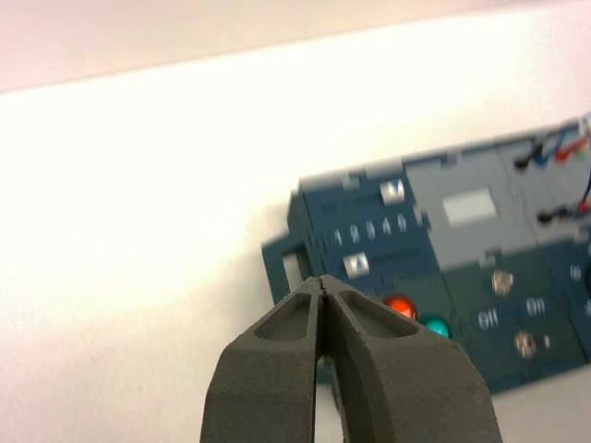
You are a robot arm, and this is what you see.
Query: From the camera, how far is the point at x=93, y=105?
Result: Roughly 17.7 in.
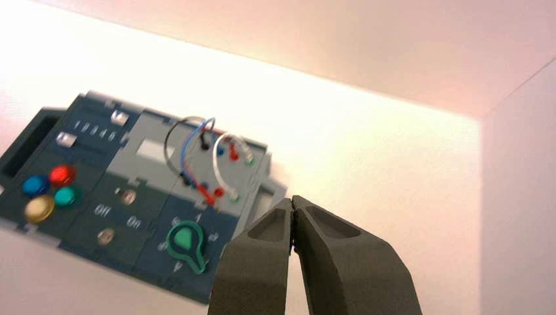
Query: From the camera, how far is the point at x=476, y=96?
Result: Roughly 18.9 in.
